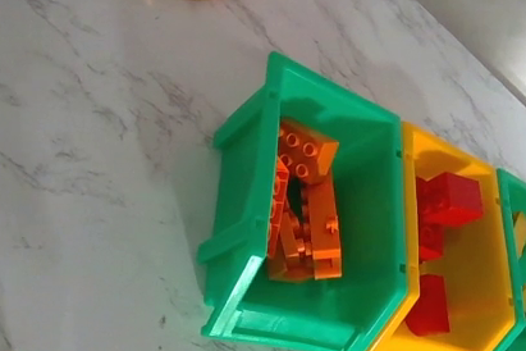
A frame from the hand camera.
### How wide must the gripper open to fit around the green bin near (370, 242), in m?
0.130

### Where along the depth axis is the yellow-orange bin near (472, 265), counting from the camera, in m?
0.424

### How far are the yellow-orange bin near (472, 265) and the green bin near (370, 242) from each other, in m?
0.120

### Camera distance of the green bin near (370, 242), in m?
0.361

